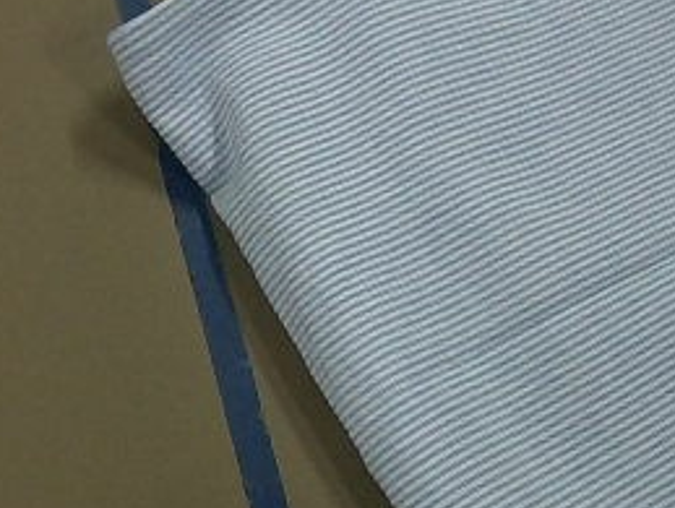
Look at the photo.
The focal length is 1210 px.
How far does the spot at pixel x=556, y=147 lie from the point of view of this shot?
About 14.3 inches from the camera.
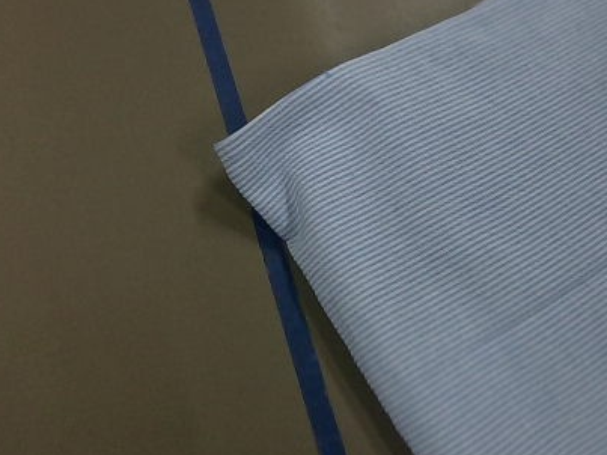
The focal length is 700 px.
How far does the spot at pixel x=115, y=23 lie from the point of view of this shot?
About 13.3 inches from the camera.
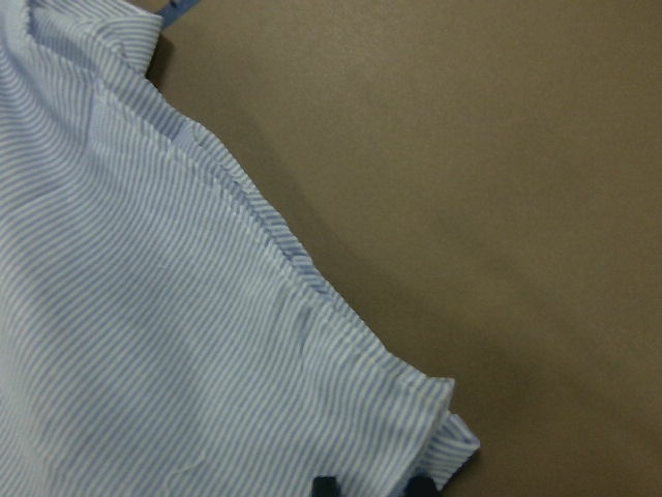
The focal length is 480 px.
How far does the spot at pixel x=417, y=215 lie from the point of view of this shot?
About 6.8 inches from the camera.
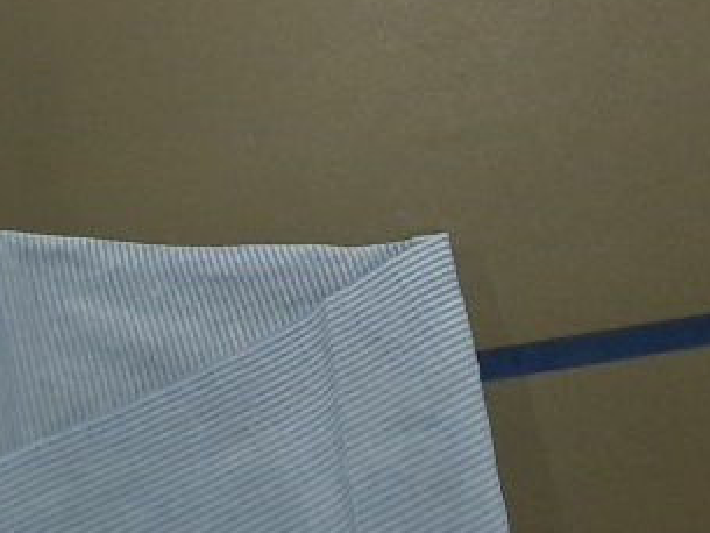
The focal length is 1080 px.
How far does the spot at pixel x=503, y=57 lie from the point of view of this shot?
About 14.8 inches from the camera.
